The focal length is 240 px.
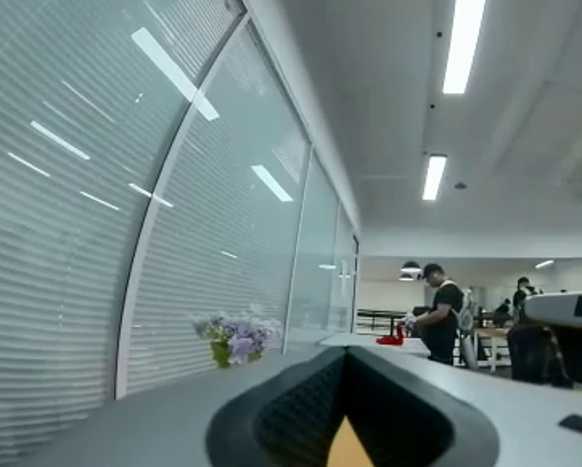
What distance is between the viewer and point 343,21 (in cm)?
188.1

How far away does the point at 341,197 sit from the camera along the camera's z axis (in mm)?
2915

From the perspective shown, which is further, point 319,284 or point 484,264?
point 484,264

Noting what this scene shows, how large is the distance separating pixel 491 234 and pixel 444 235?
0.983 metres

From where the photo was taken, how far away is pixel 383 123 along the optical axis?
3.043 m

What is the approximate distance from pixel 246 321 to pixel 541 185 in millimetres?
6151

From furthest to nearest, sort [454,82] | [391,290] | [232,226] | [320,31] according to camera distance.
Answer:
[391,290], [320,31], [454,82], [232,226]

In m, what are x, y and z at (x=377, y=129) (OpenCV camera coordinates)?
(1.202, -1.523, 3.188)

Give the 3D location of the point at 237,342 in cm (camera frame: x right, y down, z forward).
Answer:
(-10.4, 19.8, 43.2)

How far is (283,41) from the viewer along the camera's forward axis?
1.364 m

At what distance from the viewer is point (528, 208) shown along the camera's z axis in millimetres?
3478

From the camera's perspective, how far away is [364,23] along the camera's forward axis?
185.3 cm

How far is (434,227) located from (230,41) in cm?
453.9

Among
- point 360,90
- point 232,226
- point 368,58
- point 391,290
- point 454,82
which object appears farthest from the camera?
point 391,290

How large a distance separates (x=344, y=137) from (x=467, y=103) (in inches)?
67.62

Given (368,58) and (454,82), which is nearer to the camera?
(454,82)

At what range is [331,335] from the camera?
8.738 ft

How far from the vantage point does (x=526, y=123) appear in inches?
89.38

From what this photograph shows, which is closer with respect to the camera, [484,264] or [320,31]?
[320,31]

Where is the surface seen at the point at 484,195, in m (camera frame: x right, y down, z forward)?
(3.867, -0.786, 3.885)

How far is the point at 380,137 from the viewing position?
3328mm

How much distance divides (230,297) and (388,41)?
2.720 meters

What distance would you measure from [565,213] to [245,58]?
6.298 metres
